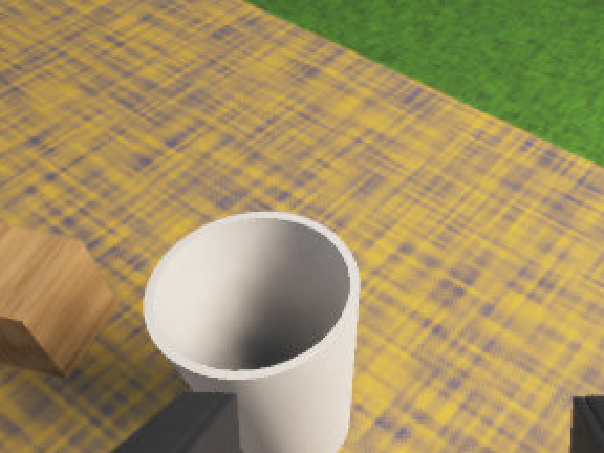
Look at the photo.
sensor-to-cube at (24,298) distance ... 302 mm
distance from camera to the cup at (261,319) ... 281 mm
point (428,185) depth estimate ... 384 mm
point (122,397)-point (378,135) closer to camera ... point (122,397)
